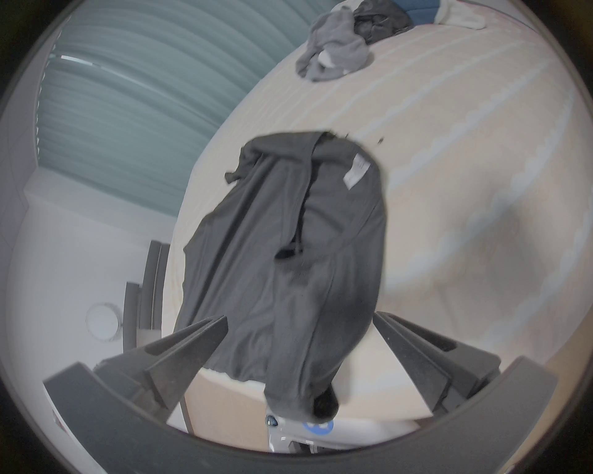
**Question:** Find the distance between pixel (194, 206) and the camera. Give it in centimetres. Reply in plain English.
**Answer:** Looking through the camera, pixel (194, 206) is about 60.5 cm away.

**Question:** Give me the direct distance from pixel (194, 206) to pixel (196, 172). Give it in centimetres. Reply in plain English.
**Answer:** Taking depth into account, pixel (194, 206) and pixel (196, 172) are 48.7 cm apart.

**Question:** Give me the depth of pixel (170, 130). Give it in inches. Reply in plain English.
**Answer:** Pixel (170, 130) has a depth from the camera of 43.8 in.

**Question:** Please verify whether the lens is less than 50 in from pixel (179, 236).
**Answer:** Yes

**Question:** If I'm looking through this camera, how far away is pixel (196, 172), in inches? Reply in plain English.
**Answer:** The z-distance from the camera to pixel (196, 172) is 36.0 in.

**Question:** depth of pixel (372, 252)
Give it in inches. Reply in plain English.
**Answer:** Seen from the camera, pixel (372, 252) lies at a depth of 4.9 in.

